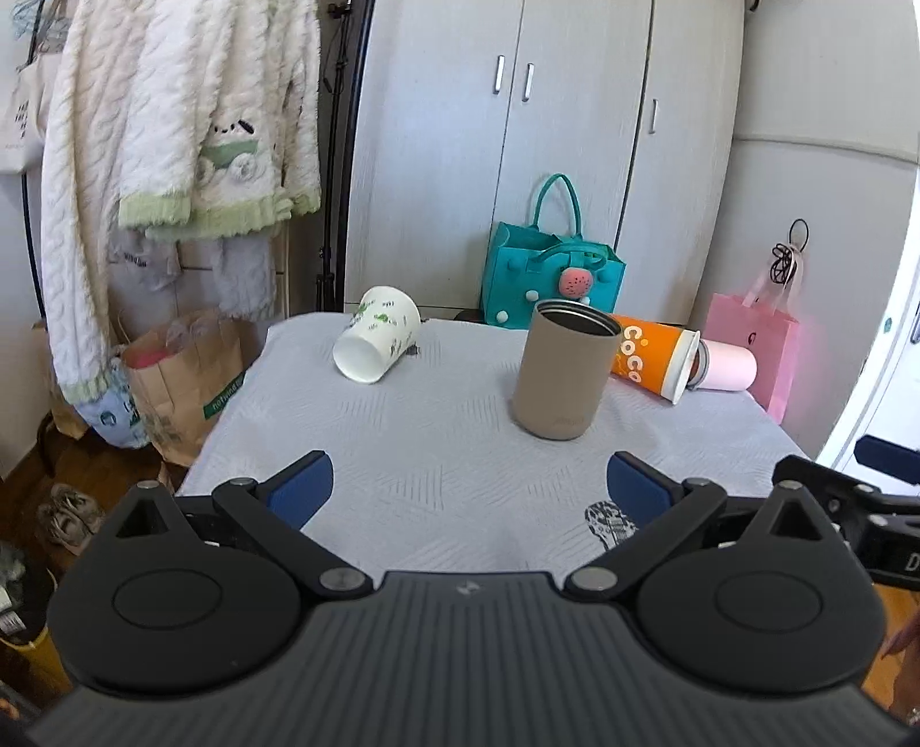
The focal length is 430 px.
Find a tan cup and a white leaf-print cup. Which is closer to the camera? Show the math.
Tan cup: at (563, 372), depth ≈ 32.7 cm
White leaf-print cup: at (376, 341), depth ≈ 37.2 cm
Depths: 32.7 < 37.2
Closer: tan cup
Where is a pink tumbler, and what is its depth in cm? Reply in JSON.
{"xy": [726, 372], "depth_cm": 46.9}
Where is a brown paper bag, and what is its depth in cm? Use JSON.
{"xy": [184, 386], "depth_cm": 82.6}
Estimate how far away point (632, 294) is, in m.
1.164
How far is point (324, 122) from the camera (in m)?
0.996
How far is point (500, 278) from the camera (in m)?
0.880
